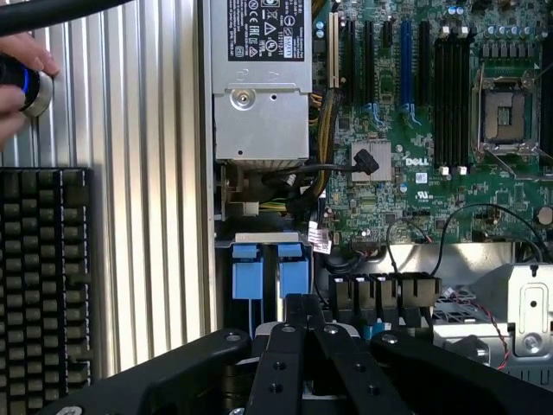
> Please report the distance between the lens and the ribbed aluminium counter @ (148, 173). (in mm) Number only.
395
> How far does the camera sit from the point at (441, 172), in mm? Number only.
370
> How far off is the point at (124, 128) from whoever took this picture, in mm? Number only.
392
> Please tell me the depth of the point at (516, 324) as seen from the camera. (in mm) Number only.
314
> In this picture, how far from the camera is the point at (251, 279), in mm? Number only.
244
